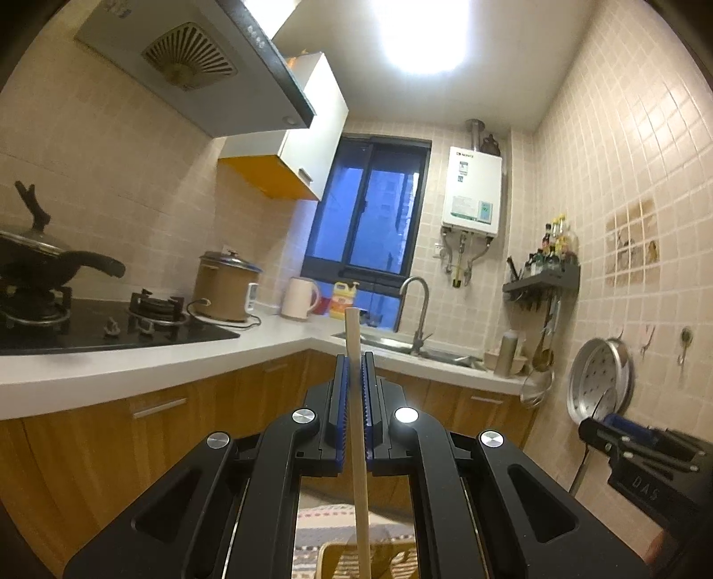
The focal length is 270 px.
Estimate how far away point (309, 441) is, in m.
0.073
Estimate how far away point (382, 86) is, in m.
1.370
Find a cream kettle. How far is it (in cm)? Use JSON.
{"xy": [303, 294], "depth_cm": 149.5}
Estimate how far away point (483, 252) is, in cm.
148.5
